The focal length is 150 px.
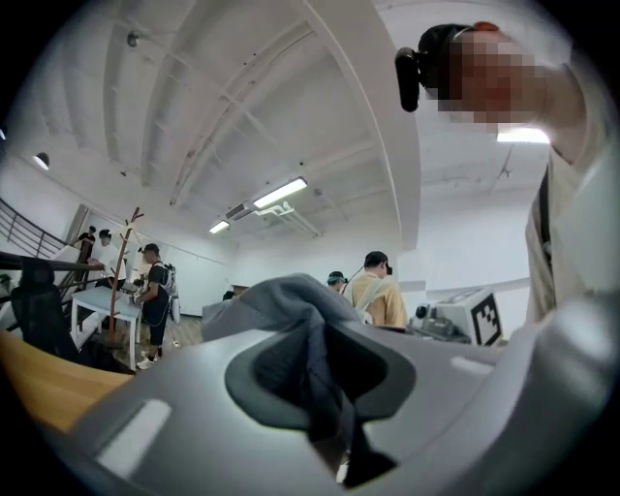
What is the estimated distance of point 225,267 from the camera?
4.995 m

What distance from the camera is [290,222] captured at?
3.079 meters

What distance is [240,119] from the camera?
1.611 metres

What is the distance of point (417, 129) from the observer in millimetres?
594

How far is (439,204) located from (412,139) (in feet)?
7.531

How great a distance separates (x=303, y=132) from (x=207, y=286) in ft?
17.658

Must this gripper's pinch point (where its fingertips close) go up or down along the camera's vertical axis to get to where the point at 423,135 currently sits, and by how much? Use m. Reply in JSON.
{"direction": "up", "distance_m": 1.631}

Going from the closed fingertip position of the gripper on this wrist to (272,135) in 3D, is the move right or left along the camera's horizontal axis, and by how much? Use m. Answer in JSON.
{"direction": "left", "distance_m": 0.643}

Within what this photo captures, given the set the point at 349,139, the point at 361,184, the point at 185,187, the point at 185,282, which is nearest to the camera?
the point at 349,139

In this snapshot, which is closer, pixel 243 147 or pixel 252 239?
pixel 243 147

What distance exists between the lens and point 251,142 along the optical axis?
200.7 cm

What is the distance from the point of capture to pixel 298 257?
12.057 ft

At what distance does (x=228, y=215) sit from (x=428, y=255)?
4104 mm

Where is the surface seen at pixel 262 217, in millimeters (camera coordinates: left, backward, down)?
(1148, -3102, -669)

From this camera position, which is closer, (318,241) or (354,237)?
(354,237)

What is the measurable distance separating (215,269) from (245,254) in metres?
1.287

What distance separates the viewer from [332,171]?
2.323m

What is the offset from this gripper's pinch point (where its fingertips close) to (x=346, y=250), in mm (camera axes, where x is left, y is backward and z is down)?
(-679, -2965, 5)

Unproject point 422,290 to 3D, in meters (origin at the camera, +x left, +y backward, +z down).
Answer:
(-1.716, -1.960, 0.672)

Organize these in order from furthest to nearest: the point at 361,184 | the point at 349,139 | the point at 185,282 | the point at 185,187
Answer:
the point at 185,282
the point at 185,187
the point at 361,184
the point at 349,139

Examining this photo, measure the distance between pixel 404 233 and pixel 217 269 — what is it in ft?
18.655

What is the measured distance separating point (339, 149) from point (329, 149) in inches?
5.96

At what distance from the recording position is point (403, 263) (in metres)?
2.155

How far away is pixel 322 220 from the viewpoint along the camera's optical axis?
3.552 m

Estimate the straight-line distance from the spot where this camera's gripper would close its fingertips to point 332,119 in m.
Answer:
2.330

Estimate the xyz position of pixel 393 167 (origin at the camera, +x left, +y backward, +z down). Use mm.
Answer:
(-559, -880, -567)

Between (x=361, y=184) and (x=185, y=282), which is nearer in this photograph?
(x=361, y=184)
